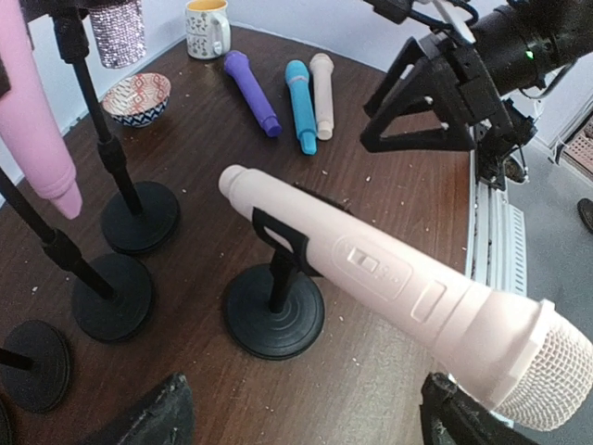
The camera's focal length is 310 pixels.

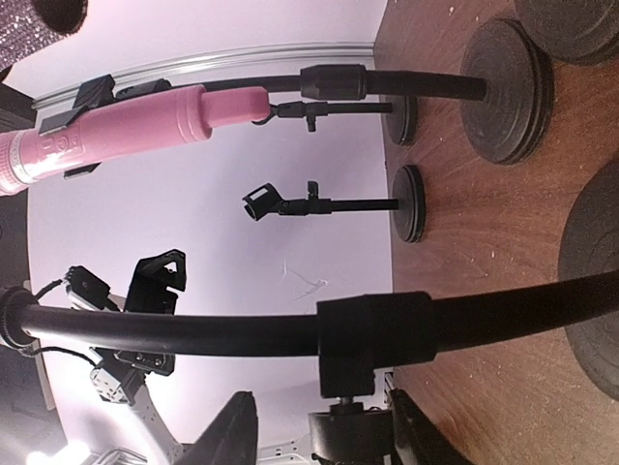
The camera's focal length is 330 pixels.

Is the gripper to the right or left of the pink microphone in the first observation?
right
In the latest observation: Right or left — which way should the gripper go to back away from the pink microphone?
right
